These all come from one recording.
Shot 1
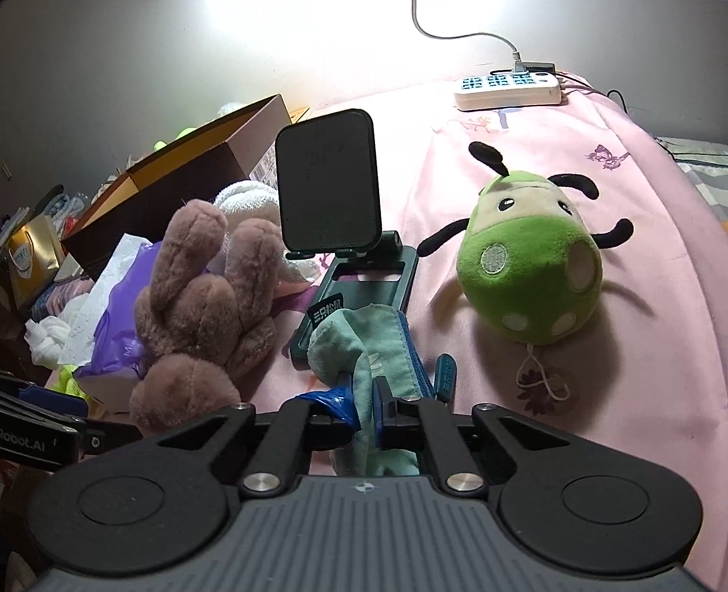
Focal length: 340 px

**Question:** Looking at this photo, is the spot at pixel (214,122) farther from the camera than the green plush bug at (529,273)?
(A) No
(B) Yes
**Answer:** (B)

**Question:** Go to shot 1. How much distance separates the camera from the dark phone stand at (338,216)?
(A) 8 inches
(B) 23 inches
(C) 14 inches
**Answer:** (A)

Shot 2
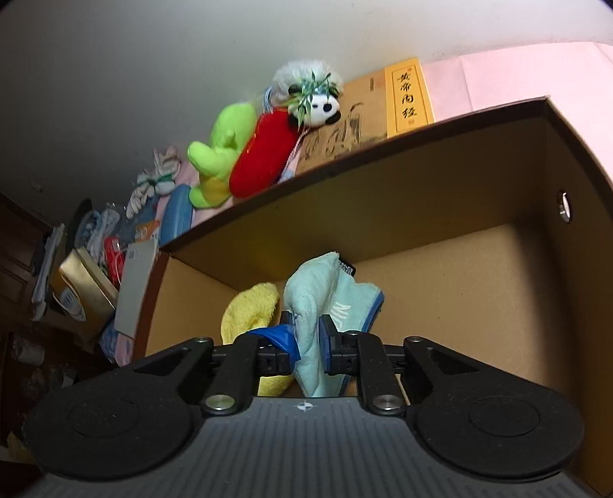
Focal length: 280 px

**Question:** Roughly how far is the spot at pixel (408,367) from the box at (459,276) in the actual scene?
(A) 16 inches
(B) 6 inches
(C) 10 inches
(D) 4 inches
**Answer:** (B)

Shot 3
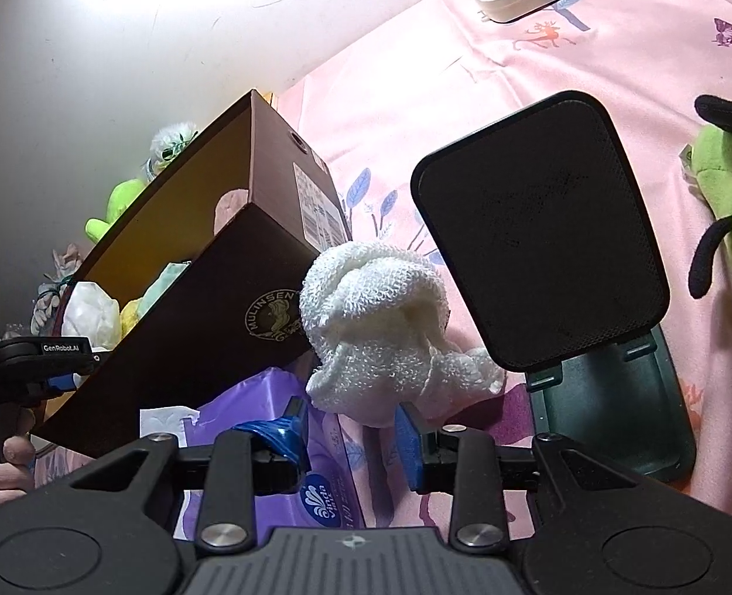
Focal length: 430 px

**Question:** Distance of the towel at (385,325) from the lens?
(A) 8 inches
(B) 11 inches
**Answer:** (A)

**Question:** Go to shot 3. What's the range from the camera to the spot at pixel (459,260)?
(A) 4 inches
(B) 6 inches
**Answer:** (B)

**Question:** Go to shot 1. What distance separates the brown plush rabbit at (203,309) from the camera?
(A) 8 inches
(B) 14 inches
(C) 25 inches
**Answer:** (A)

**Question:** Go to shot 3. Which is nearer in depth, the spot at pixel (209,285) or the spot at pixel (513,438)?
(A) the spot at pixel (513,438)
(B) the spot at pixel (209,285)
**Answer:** (A)

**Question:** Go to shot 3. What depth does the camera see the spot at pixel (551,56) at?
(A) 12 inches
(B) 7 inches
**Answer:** (A)

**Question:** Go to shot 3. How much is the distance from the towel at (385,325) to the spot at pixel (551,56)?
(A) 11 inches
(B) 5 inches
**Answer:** (A)

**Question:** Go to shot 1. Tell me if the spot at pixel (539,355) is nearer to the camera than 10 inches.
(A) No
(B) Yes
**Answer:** (B)

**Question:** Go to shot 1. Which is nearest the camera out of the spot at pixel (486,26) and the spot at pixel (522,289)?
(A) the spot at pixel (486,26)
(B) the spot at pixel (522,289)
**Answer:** (B)

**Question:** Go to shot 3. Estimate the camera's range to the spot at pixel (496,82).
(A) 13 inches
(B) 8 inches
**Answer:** (A)

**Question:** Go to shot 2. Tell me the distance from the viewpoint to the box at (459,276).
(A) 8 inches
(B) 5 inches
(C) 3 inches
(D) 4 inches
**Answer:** (A)

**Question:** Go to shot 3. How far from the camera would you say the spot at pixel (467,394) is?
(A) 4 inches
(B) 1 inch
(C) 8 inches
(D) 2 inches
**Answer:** (C)

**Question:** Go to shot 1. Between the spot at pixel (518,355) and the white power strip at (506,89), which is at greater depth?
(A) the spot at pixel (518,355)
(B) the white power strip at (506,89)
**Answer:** (B)

